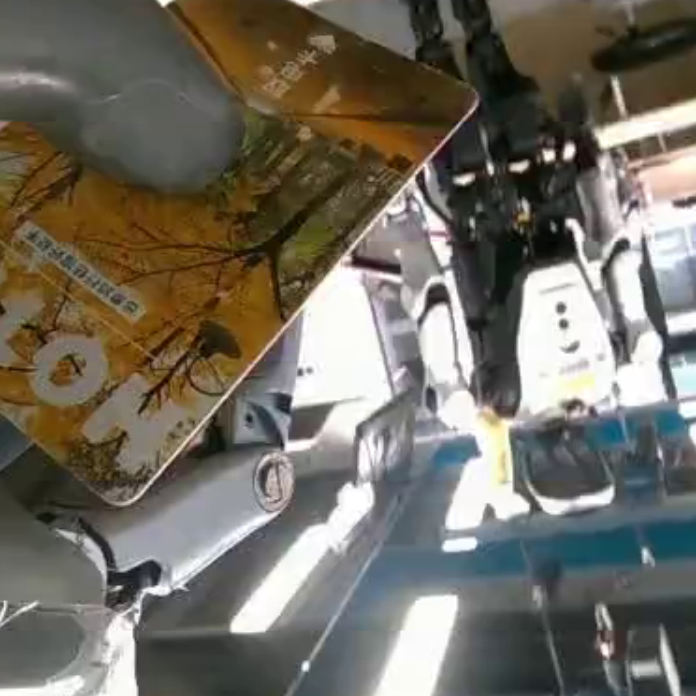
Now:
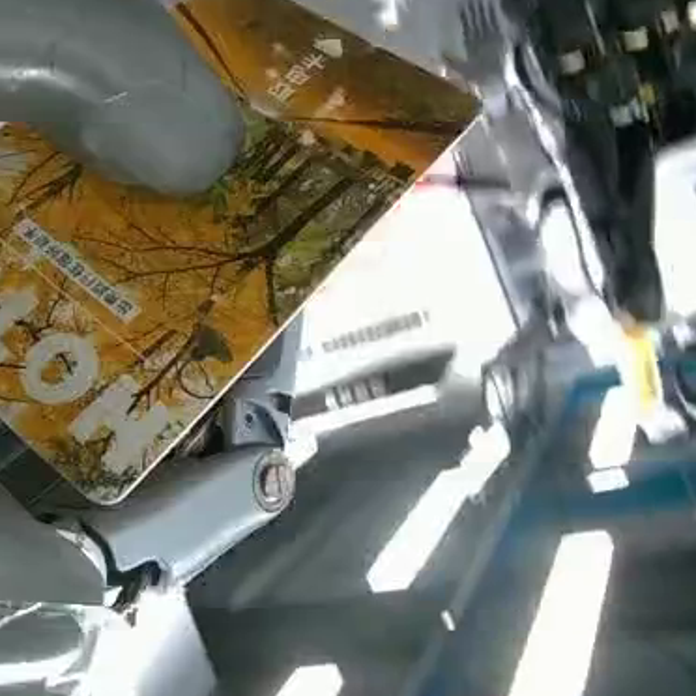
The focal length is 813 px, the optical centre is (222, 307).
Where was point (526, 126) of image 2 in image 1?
[420, 232]
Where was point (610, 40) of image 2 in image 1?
[498, 165]
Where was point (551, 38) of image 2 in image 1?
[449, 159]
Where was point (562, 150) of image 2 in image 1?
[448, 255]
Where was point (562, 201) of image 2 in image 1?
[444, 303]
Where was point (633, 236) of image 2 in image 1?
[500, 341]
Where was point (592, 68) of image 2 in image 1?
[481, 187]
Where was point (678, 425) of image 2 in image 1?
[522, 506]
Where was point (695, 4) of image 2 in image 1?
[569, 143]
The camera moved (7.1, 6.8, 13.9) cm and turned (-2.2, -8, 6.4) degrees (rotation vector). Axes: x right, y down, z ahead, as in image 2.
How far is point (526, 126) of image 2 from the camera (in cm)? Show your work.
In image 1: (420, 232)
Lens distortion: small
With the camera's turn undone = (420, 232) rotated by (2.2, 8, -6.4) degrees = (534, 167)
Shift in y = 167 − 126 = 41 px
Pixels from centre = 167 − 307 = -140 px
Depth = (focal length × move down − pixels from centre × move ahead) / shift = (813 × 6.8 − (-140) × 13.9) / 41 = (5528.4 − (-1946)) / 41 = 7474.4 / 41 = 182.3 cm
